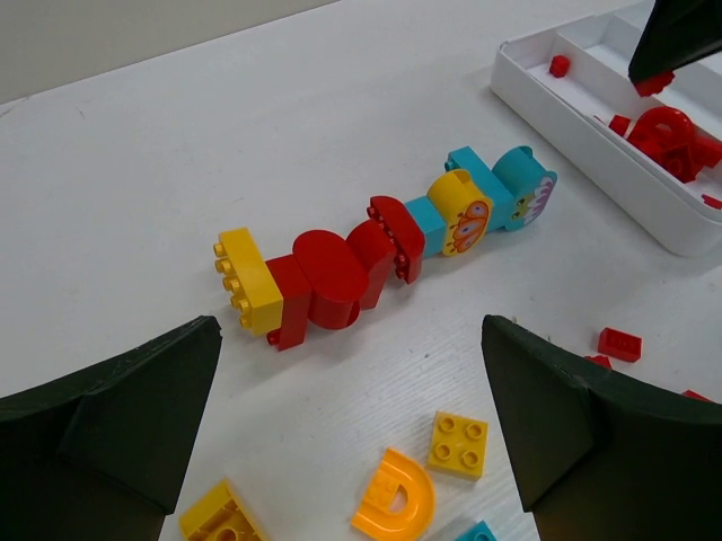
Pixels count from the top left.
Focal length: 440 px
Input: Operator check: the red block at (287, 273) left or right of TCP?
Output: left
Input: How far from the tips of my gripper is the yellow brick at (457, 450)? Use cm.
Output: approximately 14.8 cm
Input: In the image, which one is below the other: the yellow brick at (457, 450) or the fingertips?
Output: the yellow brick at (457, 450)
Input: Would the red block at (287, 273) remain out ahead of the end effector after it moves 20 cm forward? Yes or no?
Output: no
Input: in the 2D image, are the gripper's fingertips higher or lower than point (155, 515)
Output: higher
